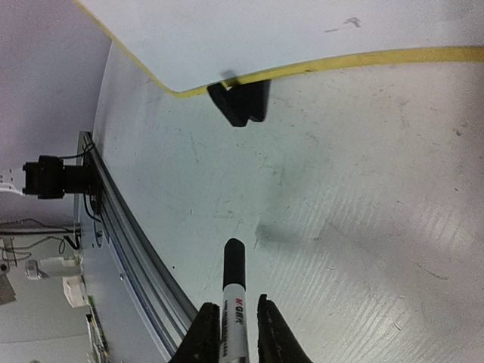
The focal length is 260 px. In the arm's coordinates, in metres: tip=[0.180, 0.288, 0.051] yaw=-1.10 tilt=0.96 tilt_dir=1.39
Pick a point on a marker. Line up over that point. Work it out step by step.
Marker: pixel (234, 272)
Spot straight below the gripper: (242, 312)
Gap right in the image: about -0.024 m
Gap up in the image: about 0.008 m
Image right, in the arm's axes = (cos(yaw), sin(yaw)) = (cos(-1.10), sin(-1.10)) = (0.454, -0.891)
Image up, in the arm's axes = (-sin(yaw), cos(yaw)) = (0.891, 0.454)
Move = gap right * image right + gap up * image up = -0.024 * (0.454, -0.891) + 0.008 * (0.891, 0.454) = (-0.004, 0.025) m
Target = tip + move = (0.180, 0.288) + (-0.004, 0.025) = (0.176, 0.313) m
Length of the move = sqrt((-0.004)^2 + 0.025^2) = 0.025 m
Already lined up (within 0.02 m)? 0.025 >= 0.02, so no
